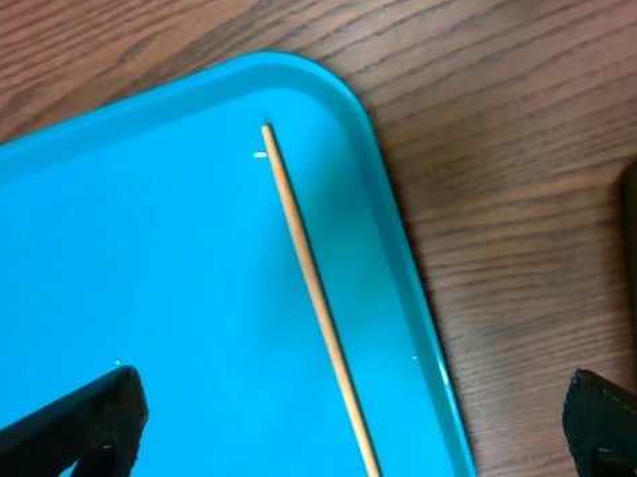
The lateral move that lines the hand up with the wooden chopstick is 0.036 m left.
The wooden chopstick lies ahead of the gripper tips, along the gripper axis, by 0.139 m.
